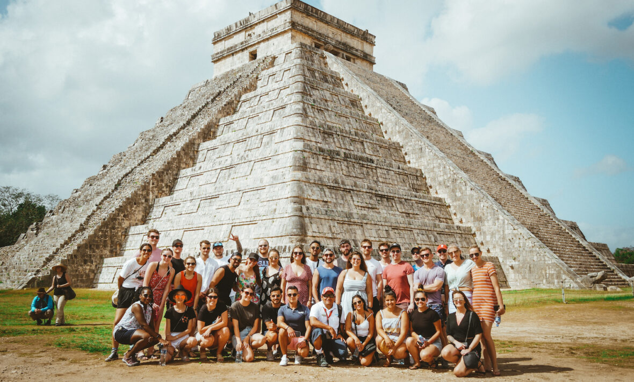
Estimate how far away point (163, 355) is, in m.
6.512
